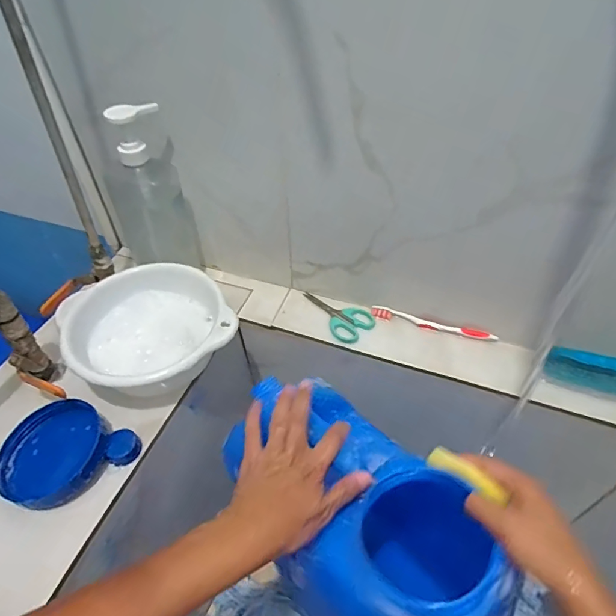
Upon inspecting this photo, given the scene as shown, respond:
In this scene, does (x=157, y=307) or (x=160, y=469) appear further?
(x=157, y=307)

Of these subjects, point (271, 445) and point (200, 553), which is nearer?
point (200, 553)

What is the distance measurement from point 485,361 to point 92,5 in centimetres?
65.1

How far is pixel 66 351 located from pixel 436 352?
0.47 m

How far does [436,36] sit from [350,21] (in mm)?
86

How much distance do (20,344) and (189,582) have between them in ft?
1.23

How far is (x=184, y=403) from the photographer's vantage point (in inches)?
23.53

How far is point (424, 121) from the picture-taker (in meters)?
0.49

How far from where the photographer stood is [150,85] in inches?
22.12

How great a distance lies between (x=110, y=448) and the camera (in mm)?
521

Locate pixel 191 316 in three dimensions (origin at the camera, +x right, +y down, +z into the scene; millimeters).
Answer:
(-163, 11, 629)

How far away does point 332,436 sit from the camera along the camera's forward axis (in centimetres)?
42.6

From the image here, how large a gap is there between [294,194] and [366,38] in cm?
20.0

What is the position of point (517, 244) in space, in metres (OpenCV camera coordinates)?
(0.239, -0.072, 0.514)

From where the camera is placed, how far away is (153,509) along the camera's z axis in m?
0.57

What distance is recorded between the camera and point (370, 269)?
631mm

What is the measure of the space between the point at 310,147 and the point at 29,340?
417 millimetres

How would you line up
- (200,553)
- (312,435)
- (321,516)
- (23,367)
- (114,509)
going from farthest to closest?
(23,367)
(114,509)
(312,435)
(321,516)
(200,553)

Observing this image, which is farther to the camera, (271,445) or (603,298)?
(603,298)

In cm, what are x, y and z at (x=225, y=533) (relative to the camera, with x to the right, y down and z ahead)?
(-6.5, 17.7, 35.2)

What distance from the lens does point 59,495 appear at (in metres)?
0.48

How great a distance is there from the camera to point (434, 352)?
2.060 ft

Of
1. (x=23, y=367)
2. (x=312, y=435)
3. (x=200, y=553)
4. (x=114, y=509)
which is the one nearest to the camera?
(x=200, y=553)
